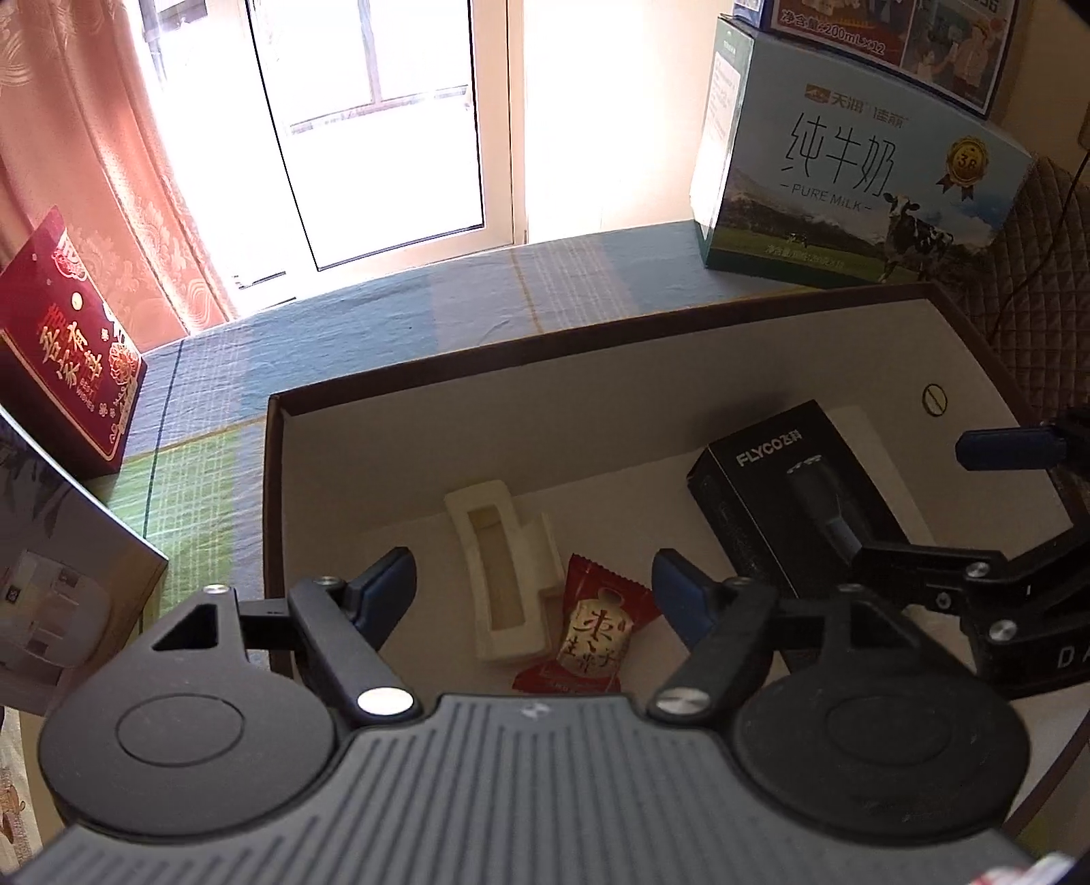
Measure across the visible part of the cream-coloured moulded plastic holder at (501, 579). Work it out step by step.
Actual size ≈ 4.1 cm
Edge pixels: (469, 578), (559, 559)
Apparent size = sqrt((559 - 469)^2 + (578 - 559)^2) = 92 px
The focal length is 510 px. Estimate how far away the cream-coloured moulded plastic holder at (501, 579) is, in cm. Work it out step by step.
Distance from the camera = focal length * actual size / apparent size = 510 * 4.1 / 92 = 22.7 cm
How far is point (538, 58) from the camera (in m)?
0.926
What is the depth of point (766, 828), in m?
0.036
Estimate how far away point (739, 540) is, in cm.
23.3
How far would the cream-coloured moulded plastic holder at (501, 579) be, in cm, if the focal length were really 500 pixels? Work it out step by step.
Distance from the camera = focal length * actual size / apparent size = 500 * 4.1 / 92 = 22.3 cm
